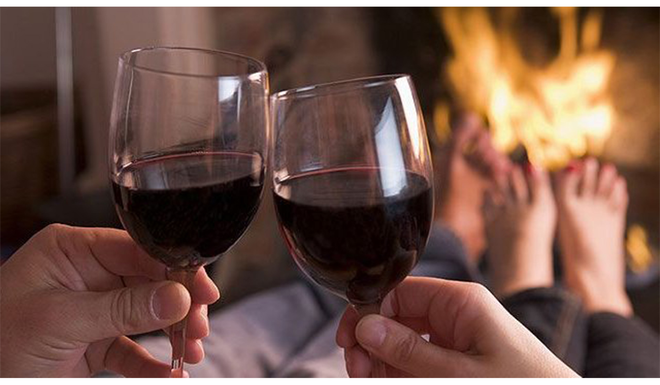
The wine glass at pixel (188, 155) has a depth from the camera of 72.1 cm.
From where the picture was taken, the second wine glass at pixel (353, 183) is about 70.6 cm away.
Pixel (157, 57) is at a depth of 75.4 cm.
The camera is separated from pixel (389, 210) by 70.4 cm.
